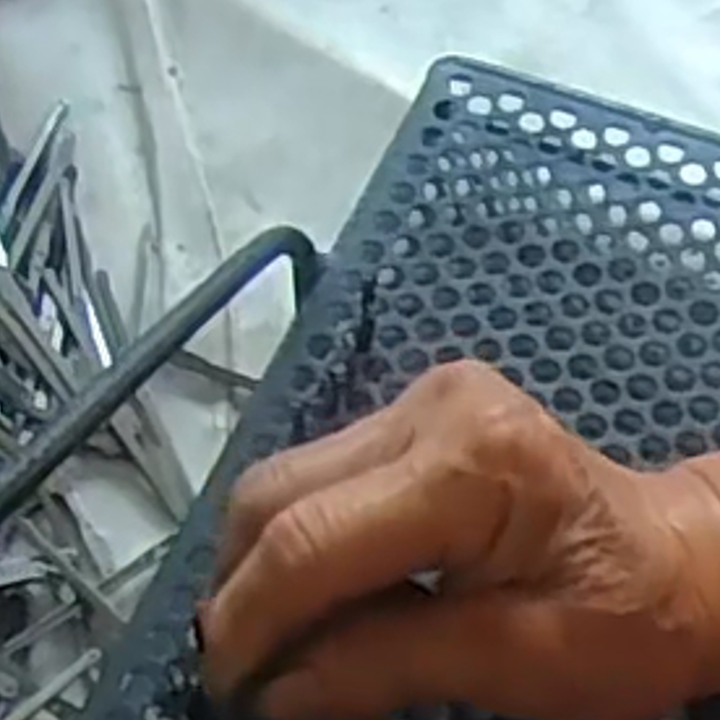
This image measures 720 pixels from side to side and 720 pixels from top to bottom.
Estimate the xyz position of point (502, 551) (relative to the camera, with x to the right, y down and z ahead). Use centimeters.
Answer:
(2.8, 3.8, 30.1)

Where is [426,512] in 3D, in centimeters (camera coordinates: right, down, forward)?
(1.3, 3.0, 29.7)

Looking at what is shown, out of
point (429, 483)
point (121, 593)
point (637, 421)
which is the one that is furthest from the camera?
point (121, 593)

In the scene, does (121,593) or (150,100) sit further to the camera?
(150,100)

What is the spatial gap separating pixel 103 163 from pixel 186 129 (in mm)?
33

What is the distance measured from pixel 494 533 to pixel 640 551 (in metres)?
0.03

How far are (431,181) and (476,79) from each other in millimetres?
43

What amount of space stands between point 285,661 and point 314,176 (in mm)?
257

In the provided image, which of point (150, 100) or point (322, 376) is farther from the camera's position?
point (150, 100)

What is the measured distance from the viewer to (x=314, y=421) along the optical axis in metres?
0.41

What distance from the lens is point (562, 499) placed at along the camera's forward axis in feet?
0.99

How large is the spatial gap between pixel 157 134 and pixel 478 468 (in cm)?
28.7

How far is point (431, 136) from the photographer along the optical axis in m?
0.47

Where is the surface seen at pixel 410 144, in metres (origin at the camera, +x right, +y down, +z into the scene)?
(0.016, -0.068, 0.464)

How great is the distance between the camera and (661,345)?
0.43m

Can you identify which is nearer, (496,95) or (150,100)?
(496,95)

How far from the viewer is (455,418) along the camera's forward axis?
30.5 cm

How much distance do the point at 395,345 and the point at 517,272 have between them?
0.145ft

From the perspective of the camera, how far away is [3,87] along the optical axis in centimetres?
55.0

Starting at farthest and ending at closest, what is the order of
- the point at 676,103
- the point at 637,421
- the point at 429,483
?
the point at 676,103, the point at 637,421, the point at 429,483

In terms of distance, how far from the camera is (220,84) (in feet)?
1.81

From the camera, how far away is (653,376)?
419 millimetres

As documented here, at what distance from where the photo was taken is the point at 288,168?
53.7 cm
